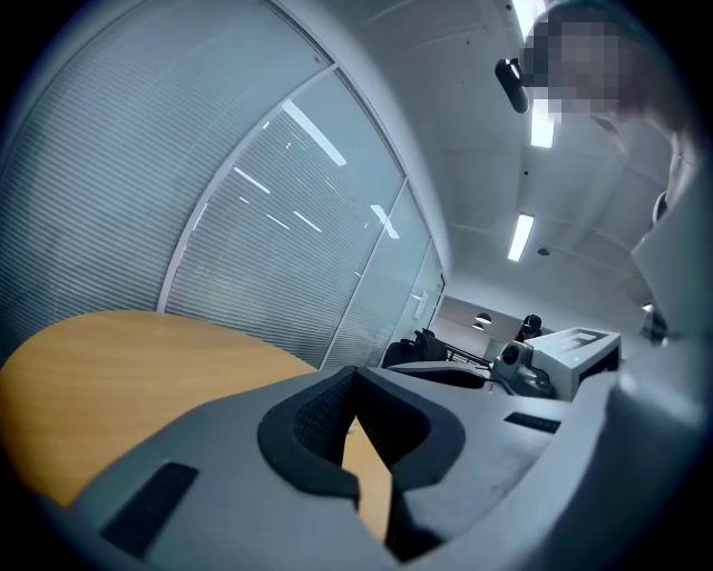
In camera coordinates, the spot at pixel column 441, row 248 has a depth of 274 centimeters.
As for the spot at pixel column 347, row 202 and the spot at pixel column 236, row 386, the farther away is the spot at pixel column 347, row 202.
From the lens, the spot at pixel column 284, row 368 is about 61 centimeters away.
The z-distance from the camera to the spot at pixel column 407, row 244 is 179 centimeters.
